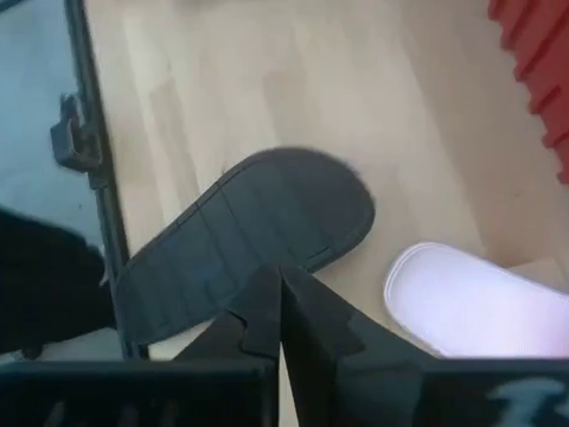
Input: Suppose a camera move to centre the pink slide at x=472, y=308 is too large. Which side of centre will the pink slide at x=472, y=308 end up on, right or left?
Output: Left
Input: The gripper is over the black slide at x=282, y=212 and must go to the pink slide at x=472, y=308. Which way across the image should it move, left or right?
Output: Right
